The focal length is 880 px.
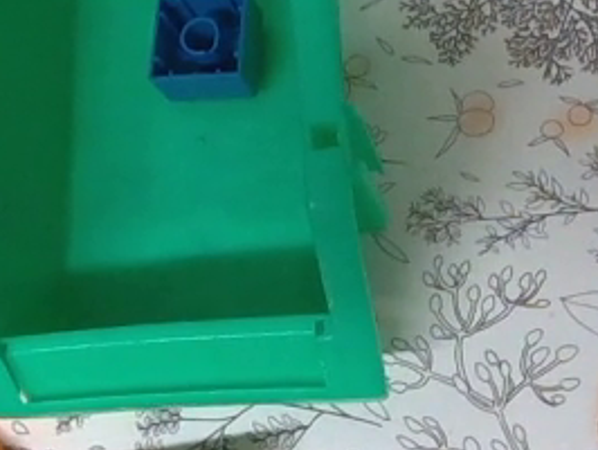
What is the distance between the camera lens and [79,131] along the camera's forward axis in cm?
30.8

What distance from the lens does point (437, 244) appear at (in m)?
0.27

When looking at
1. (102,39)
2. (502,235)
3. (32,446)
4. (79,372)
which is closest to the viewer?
(79,372)

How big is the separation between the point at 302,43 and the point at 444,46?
0.292 feet

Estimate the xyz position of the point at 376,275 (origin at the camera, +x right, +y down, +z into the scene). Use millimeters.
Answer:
(23, 15, 274)

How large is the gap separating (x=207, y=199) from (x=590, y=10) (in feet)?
0.44

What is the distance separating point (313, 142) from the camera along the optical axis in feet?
0.67

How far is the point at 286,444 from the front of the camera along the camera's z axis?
0.27m

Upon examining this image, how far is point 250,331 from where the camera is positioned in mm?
232

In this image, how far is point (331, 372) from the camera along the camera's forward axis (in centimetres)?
23.1

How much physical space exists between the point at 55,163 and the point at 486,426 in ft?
0.53

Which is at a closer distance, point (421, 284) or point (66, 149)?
point (421, 284)

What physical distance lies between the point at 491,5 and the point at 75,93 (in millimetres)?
147

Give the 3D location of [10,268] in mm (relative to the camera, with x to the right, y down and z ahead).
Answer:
(-87, 13, 260)

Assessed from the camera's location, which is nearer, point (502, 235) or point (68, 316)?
point (502, 235)

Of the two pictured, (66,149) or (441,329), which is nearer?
(441,329)

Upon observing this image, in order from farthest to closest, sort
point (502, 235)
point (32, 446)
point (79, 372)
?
point (32, 446), point (502, 235), point (79, 372)

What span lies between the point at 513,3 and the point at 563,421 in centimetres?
13.0

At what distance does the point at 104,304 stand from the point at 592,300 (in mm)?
151

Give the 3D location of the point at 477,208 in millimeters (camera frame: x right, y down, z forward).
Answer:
(54, -5, 271)

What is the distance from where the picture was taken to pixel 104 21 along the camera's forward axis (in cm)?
31.7

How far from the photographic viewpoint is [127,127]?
0.30m

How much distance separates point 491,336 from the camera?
0.26 metres
